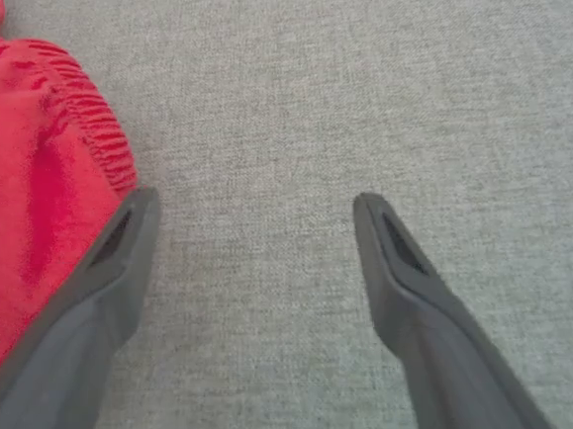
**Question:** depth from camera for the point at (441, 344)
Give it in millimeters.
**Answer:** 77 millimeters

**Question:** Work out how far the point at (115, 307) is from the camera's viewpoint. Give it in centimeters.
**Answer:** 8.1 centimeters

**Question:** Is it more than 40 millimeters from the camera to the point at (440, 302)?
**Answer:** Yes

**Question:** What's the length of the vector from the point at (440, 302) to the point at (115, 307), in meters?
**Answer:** 0.053 meters

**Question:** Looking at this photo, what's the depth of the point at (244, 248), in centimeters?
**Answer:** 13.3 centimeters

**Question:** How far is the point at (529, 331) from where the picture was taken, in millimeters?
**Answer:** 116 millimeters

